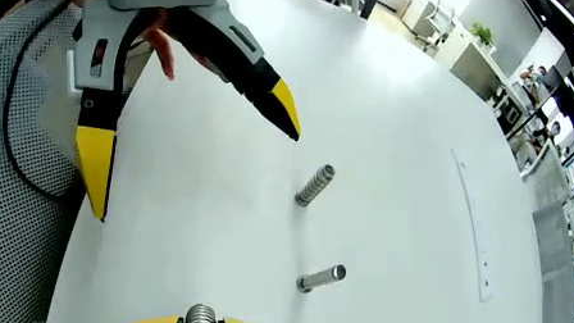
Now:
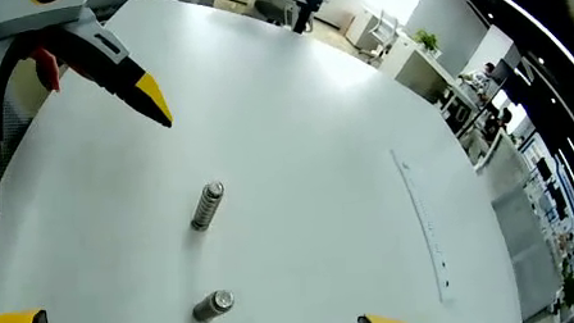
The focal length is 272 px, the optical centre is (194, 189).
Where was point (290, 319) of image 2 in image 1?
[368, 294]
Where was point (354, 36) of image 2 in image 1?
[411, 21]
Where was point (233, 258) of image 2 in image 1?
[329, 235]
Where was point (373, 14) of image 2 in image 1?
[430, 1]
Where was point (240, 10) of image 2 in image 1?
out of view
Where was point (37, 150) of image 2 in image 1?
[143, 120]
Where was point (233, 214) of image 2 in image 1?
[330, 195]
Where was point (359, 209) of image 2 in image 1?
[425, 201]
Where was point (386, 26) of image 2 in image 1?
[442, 14]
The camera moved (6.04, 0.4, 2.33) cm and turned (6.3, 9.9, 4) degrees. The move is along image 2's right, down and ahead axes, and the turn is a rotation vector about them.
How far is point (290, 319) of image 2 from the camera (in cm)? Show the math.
Match in image 1: (368, 294)
Lens distortion: too large to triangulate
Depth by eye: about 21.3 cm
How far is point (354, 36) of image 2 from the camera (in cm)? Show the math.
Match in image 1: (411, 21)
Lens distortion: too large to triangulate
Depth by eye: about 340.3 cm
